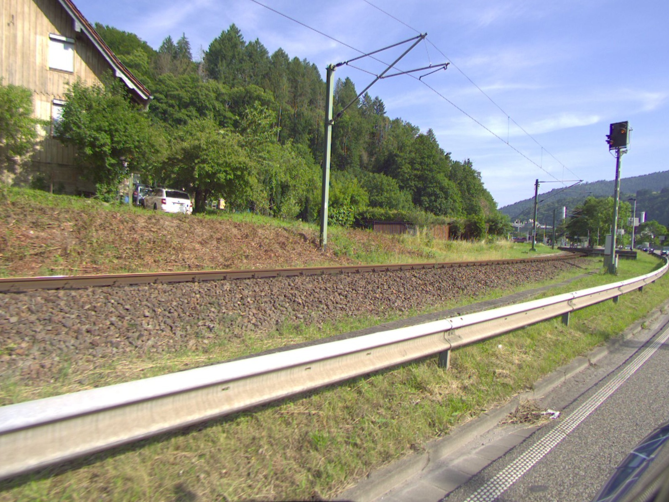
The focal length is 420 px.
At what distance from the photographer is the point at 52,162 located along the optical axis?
16576 millimetres

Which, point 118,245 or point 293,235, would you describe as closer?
point 118,245

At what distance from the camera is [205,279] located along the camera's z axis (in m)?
7.13

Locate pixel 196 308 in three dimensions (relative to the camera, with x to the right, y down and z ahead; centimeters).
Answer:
(-190, 77, 561)

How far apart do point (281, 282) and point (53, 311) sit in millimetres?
3567

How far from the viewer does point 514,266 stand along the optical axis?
623 inches

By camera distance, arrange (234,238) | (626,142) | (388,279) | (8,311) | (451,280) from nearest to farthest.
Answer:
1. (8,311)
2. (388,279)
3. (451,280)
4. (234,238)
5. (626,142)

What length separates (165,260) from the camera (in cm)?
1126

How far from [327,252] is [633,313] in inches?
392

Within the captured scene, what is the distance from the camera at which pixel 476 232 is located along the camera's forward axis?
51348mm

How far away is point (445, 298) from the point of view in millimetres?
9581

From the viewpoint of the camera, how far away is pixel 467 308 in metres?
7.48

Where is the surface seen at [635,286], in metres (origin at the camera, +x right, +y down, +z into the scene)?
(7.52, 0.86, 10.86)

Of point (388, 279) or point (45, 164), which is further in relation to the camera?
point (45, 164)

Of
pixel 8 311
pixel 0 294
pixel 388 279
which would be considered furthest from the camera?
pixel 388 279

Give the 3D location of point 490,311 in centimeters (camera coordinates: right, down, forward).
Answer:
(290, 108, 793)

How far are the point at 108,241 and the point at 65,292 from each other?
22.9 feet

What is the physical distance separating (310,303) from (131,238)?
7.31m

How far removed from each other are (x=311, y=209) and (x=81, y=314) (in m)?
21.2

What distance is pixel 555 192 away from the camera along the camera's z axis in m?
43.5

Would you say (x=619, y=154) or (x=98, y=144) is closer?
(x=98, y=144)

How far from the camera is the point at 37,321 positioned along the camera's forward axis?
4264mm

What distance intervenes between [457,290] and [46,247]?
10093 mm
